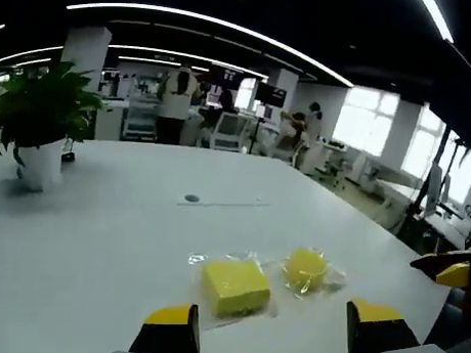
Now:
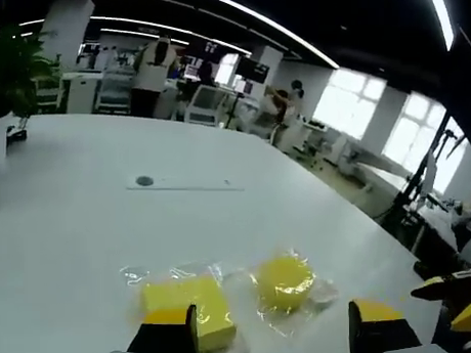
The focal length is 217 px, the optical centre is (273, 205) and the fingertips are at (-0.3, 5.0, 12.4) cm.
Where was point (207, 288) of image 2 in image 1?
[251, 266]
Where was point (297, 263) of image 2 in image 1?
[315, 257]
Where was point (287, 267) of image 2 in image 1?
[307, 259]
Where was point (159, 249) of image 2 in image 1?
[211, 245]
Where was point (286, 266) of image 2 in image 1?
[306, 258]
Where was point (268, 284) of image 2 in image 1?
[293, 271]
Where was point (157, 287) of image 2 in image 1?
[216, 265]
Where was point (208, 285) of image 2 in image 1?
[252, 265]
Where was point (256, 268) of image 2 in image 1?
[284, 260]
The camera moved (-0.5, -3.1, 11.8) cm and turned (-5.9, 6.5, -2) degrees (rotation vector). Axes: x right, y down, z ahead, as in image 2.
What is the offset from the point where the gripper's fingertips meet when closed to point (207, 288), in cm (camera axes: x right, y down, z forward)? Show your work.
Same point in image 1: (251, 266)
Lens distortion: too large to triangulate
Estimated depth ≈ 22.0 cm
Right of the camera ≈ -7.3 cm
Down from the camera ≈ 9.2 cm
Offset = (right, down, depth) − fingertips = (-7.3, 9.2, 22.0) − (-0.3, 5.0, 12.4) = (-7.0, 4.2, 9.6) cm
Would closing now pinch that exact spot? no
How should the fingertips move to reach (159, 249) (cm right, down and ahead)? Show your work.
Same point in image 1: (211, 245)
Lens distortion: too large to triangulate
Estimated depth ≈ 28.2 cm
Right of the camera ≈ -16.7 cm
Down from the camera ≈ 6.5 cm
Offset = (right, down, depth) − fingertips = (-16.7, 6.5, 28.2) − (-0.3, 5.0, 12.4) = (-16.4, 1.5, 15.8) cm
Would closing now pinch that exact spot? no
